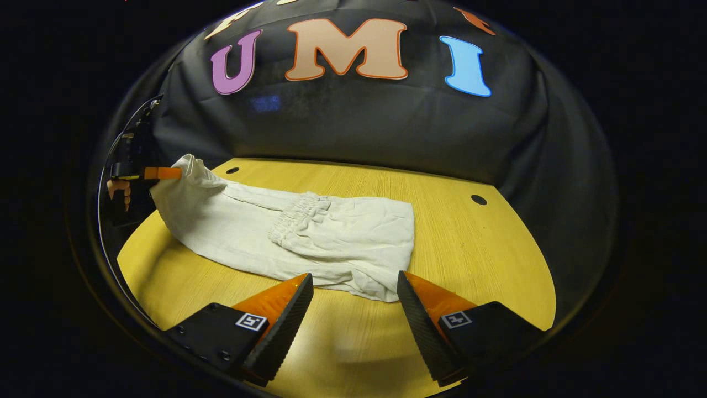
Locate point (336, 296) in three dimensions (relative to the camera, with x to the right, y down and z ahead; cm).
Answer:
(-2.5, 14.6, 21.3)

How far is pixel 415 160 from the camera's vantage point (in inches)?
21.66

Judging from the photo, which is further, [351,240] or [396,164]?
[396,164]

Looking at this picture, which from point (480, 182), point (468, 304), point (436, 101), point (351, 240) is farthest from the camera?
point (480, 182)

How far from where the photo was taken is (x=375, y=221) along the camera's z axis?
1.014ft

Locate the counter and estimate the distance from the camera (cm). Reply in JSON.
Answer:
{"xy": [485, 260], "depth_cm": 25.6}

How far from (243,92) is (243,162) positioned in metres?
0.365

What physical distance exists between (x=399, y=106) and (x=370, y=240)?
44.2 cm

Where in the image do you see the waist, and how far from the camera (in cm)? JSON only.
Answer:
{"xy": [295, 213], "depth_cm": 30.3}

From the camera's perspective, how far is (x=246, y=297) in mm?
189

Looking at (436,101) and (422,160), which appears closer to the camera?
(436,101)

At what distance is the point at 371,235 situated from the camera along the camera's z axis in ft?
0.906

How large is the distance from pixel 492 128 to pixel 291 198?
0.651 metres

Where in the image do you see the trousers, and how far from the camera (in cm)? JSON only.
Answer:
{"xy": [309, 232], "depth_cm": 27.8}

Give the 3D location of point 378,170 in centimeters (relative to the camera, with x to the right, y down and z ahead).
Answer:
(8.3, -12.8, 59.1)

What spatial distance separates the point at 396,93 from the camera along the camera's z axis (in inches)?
16.34

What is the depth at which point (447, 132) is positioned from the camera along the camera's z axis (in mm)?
456

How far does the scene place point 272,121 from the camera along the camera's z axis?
517 mm

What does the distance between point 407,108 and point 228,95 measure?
0.664 metres

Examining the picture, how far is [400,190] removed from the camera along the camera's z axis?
1.581ft
